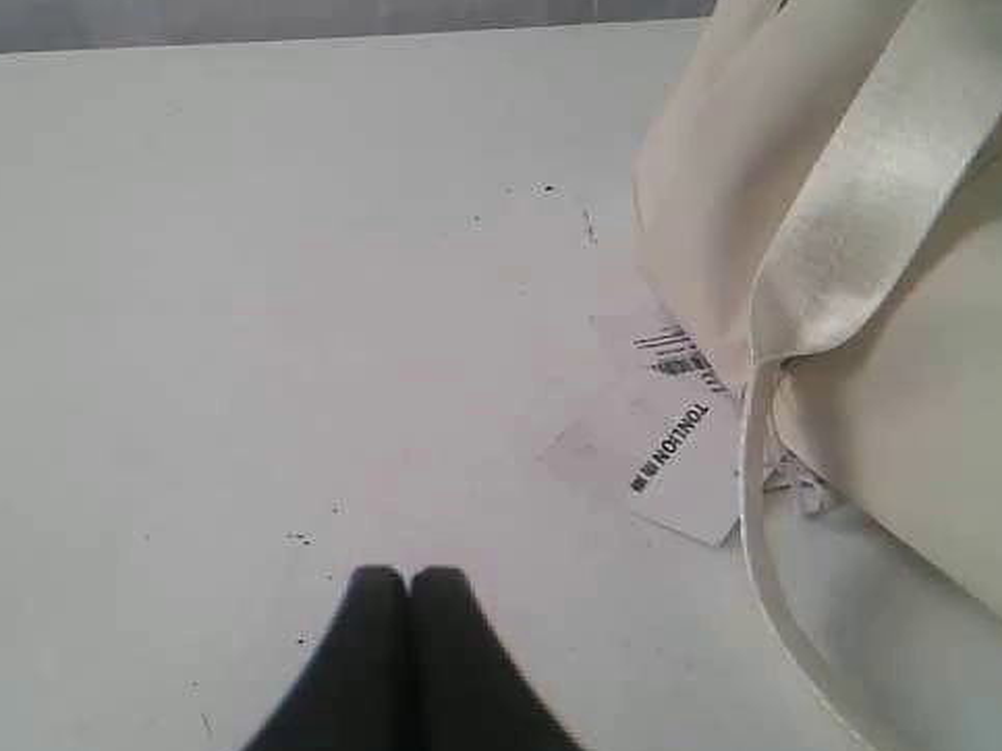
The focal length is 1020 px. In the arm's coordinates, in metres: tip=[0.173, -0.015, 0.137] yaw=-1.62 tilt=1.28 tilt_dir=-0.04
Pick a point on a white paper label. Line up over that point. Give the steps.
White paper label: at (679, 447)
Spot straight below the gripper: below the picture
Offset right in the picture ≈ 0.090 m
Offset up in the picture ≈ 0.181 m
Picture right, in the arm's axes = (cos(yaw), sin(yaw)) = (cos(-1.62), sin(-1.62)) = (-0.049, -0.999)
Picture up, in the arm's axes = (-sin(yaw), cos(yaw)) = (0.999, -0.049)
Move = offset right * picture right + offset up * picture up = 0.090 * (-0.049, -0.999) + 0.181 * (0.999, -0.049) = (0.176, -0.099) m
New position = tip + move = (0.173, -0.015) + (0.176, -0.099) = (0.349, -0.114) m
Distance to move = sqrt(0.176^2 + (-0.099)^2) = 0.202 m
Lined up already (within 0.02 m)? 0.202 >= 0.02, so no
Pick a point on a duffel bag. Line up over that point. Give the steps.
Duffel bag: at (938, 480)
Spot straight below the gripper: below the picture
Offset right in the picture ≈ 0.139 m
Offset up in the picture ≈ 0.122 m
Picture right, in the arm's axes = (cos(yaw), sin(yaw)) = (cos(-1.62), sin(-1.62)) = (-0.049, -0.999)
Picture up, in the arm's axes = (-sin(yaw), cos(yaw)) = (0.999, -0.049)
Move = offset right * picture right + offset up * picture up = 0.139 * (-0.049, -0.999) + 0.122 * (0.999, -0.049) = (0.115, -0.145) m
New position = tip + move = (0.173, -0.015) + (0.115, -0.145) = (0.288, -0.160) m
Distance to move = sqrt(0.115^2 + (-0.145)^2) = 0.185 m
Lined up already (within 0.02 m)? 0.185 >= 0.02, so no
